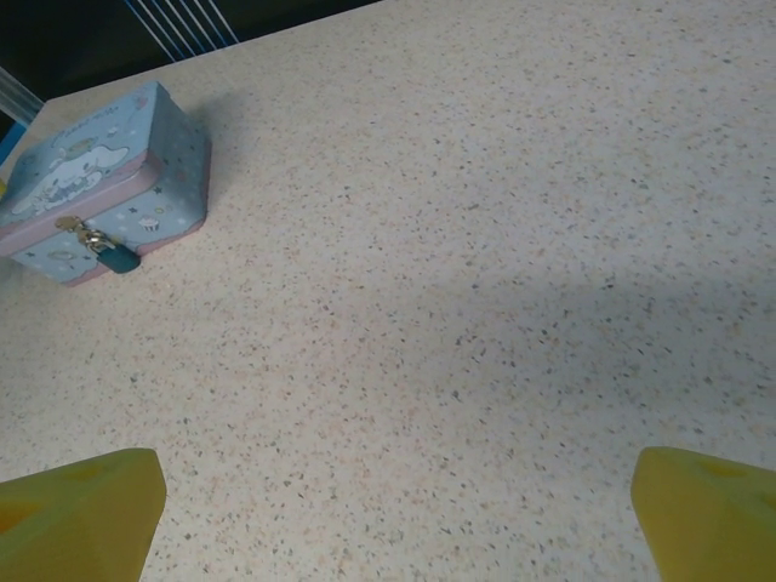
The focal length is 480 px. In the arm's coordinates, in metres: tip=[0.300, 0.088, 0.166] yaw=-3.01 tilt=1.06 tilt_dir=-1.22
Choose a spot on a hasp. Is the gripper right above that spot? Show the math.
Hasp: at (87, 237)
Spot straight below the gripper: (518, 540)
Gap right in the picture ≈ -0.318 m
Gap up in the picture ≈ 0.235 m
Picture right, in the arm's axes = (cos(yaw), sin(yaw)) = (cos(-3.01), sin(-3.01)) = (-0.991, -0.131)
Picture up, in the arm's axes = (-sin(yaw), cos(yaw)) = (0.131, -0.991)
Move = gap right × picture right + gap up × picture up = -0.318 × (-0.991, -0.131) + 0.235 × (0.131, -0.991) = (0.346, -0.191) m
Goal = tip + move = (0.300, 0.088) + (0.346, -0.191) = (0.646, -0.103) m
Length of the move = √(0.346² + (-0.191)²) = 0.395 m
Lined up (within 0.02 m)? 0.395 ≥ 0.02, so no
